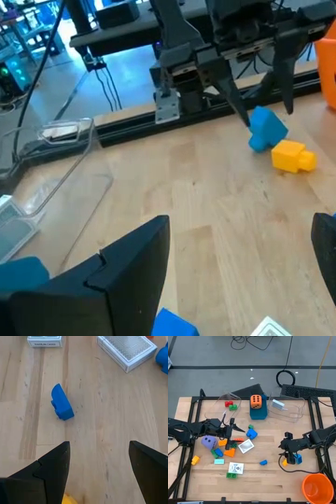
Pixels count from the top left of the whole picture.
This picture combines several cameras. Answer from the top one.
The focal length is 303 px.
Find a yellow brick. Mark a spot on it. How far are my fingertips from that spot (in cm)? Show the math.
Where the fingertips would meet: at (239, 224), depth ≈ 11.0 cm
Yellow brick: at (293, 156), depth ≈ 41.1 cm
Ahead = object depth − fingertip depth = 41.1 − 11.0 = 30.1 cm
Right of the fingertips ≈ 10.1 cm
Down from the fingertips ≈ -3.9 cm
Total distance = √(ahead² + right² + down²) = √(30.1² + 10.1² + (-3.9)²) = 32.0 cm
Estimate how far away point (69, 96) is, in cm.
361.7
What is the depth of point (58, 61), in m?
5.15
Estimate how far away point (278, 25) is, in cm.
30.6
